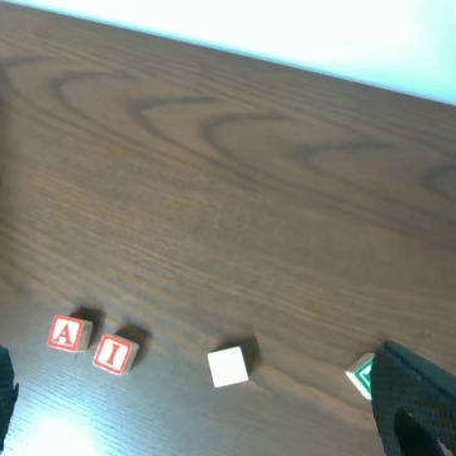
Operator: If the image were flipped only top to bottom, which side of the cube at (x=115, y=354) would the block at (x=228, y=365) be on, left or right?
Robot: Right
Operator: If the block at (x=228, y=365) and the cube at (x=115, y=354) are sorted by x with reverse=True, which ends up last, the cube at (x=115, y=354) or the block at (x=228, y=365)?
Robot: The cube
